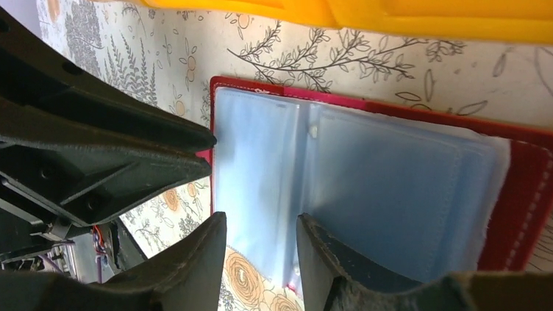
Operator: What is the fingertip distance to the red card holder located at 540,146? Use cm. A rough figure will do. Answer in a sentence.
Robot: Distance is 10 cm.
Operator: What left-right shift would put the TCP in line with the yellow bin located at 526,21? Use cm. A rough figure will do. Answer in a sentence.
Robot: It comes to 5 cm right.
